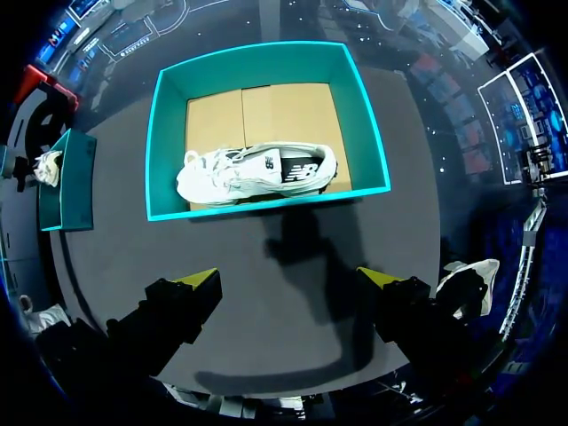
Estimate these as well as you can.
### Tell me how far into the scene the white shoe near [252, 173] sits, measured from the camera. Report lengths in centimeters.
~27.5 centimeters

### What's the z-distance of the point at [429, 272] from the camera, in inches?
~15.4 inches

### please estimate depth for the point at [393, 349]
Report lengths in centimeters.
~37.6 centimeters

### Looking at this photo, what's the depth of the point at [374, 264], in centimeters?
~38.4 centimeters

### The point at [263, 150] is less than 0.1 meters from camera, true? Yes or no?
no

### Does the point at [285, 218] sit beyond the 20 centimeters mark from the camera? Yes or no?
yes

